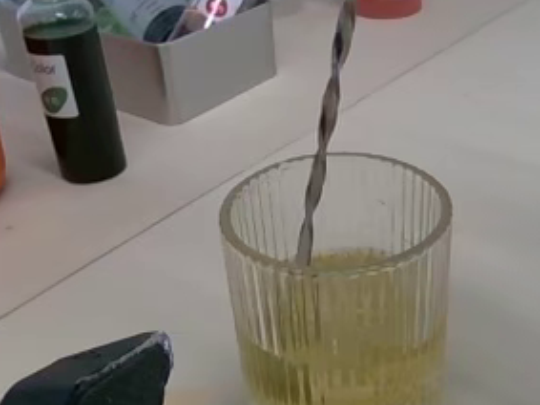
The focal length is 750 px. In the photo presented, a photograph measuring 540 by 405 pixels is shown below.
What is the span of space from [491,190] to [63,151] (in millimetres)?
235

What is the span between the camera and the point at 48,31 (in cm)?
40.8

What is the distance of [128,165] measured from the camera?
1.509 ft

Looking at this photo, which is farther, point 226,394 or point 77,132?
point 77,132

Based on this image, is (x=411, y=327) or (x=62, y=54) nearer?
(x=411, y=327)

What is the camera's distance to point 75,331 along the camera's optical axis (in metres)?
0.334

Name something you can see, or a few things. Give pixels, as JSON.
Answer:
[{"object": "long spoon", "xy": [329, 106]}]

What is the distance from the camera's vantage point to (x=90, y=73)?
0.418 m

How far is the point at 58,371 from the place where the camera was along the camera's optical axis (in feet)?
0.273

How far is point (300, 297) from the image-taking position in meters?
0.209

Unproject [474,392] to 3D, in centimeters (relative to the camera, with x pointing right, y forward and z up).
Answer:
(7.7, 27.5, -7.2)

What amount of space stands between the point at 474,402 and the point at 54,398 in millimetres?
226

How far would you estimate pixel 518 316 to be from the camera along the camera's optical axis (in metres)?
0.310

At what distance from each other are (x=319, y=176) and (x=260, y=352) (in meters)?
0.062

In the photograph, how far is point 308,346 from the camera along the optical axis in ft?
0.707

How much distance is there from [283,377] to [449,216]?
0.227 ft

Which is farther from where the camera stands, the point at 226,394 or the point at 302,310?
the point at 226,394

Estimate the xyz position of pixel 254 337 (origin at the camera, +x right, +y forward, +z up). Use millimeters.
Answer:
(-5, 228, -41)
